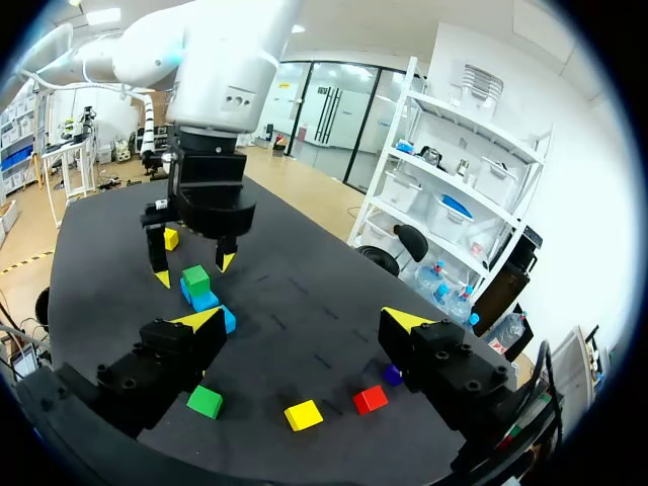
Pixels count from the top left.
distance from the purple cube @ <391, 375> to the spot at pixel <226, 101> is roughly 38cm
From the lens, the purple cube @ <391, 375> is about 25cm away.
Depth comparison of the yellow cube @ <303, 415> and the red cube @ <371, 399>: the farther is the red cube.
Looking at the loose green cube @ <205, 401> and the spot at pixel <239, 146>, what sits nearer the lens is the loose green cube @ <205, 401>.
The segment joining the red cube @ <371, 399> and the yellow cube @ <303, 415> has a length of 9cm.
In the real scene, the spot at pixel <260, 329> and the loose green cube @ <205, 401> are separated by 14cm, point to point.
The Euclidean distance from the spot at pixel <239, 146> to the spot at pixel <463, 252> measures 424cm.
